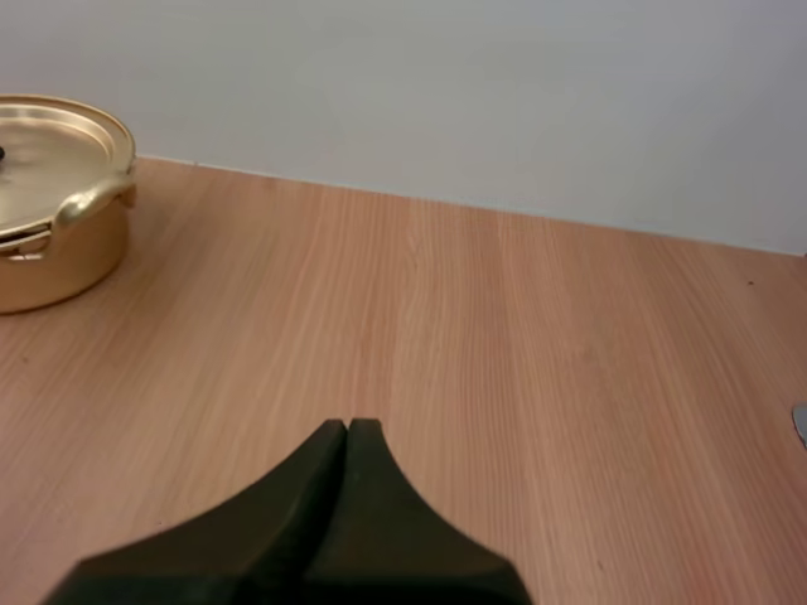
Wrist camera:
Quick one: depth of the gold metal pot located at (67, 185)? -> The depth at the gold metal pot located at (67, 185) is 30 cm.
